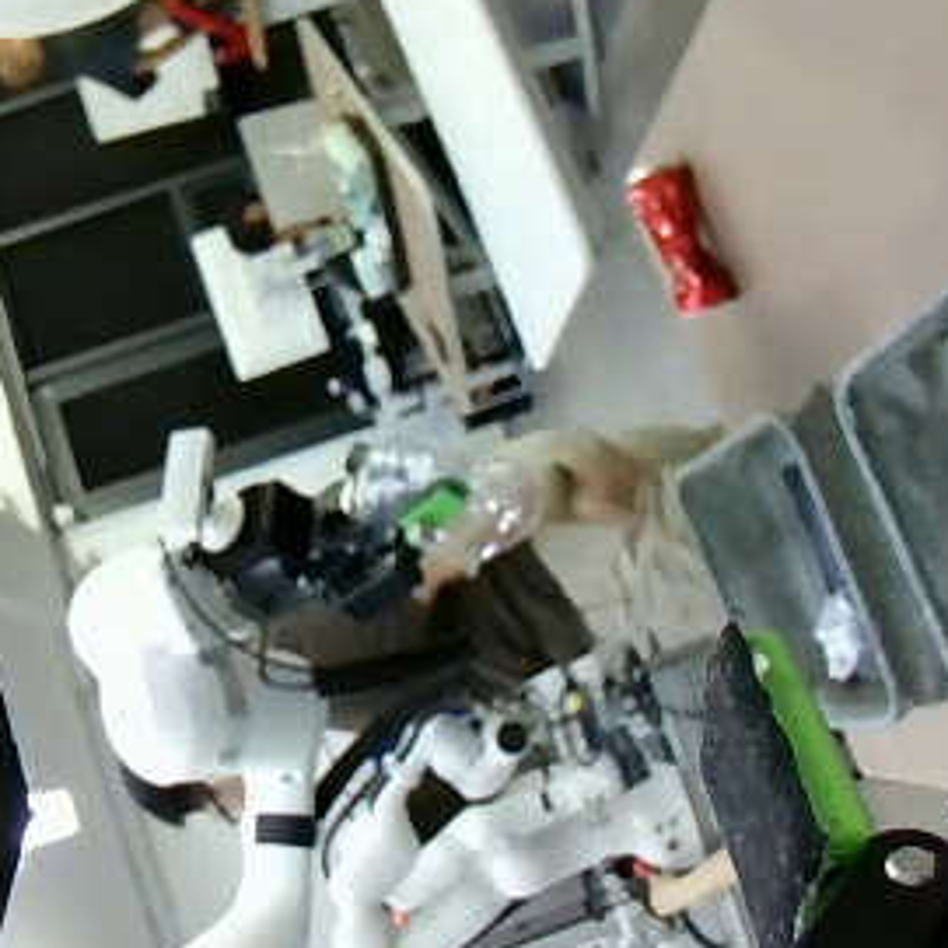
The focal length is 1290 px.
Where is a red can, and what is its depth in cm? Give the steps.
Location: (662, 194)
Edge pixels: (652, 167), (708, 307)
Size in the image = sqrt((708 - 652)^2 + (307 - 167)^2) = 151 px
Actual size: about 12.0 cm
Distance from the camera = focal length * actual size / size in the image = 1290 * 12.0 / 151 = 102.5 cm
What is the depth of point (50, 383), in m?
5.544
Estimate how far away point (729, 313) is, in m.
1.033
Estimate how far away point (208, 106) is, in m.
5.231
